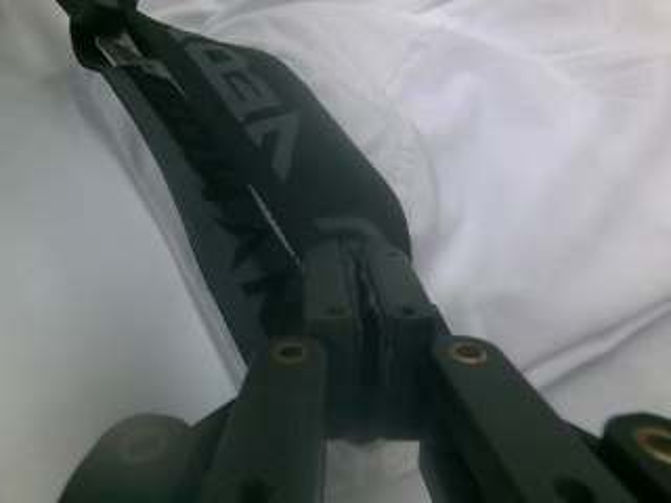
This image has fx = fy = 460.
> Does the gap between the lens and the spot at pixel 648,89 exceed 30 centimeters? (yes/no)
No
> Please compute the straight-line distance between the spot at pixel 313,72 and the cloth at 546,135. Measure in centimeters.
Around 9.8 centimeters
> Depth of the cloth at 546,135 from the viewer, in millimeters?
Around 186 millimeters
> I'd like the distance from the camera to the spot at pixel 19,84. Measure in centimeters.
Around 18.4 centimeters
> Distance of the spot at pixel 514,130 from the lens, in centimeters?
Around 18.7 centimeters
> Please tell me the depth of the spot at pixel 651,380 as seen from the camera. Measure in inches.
Around 5.6 inches
